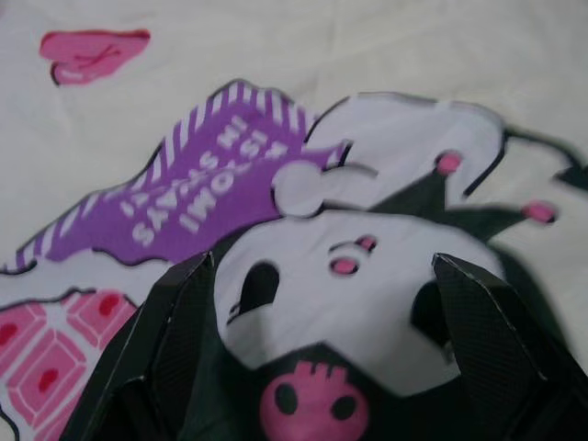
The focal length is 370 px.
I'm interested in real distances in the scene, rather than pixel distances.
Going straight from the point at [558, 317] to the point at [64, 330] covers 19 centimeters.
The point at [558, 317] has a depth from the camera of 14 centimeters.
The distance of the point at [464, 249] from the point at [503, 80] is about 10 centimeters.
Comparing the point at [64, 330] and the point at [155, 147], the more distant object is the point at [155, 147].
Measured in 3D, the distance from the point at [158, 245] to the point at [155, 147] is 6 centimeters.
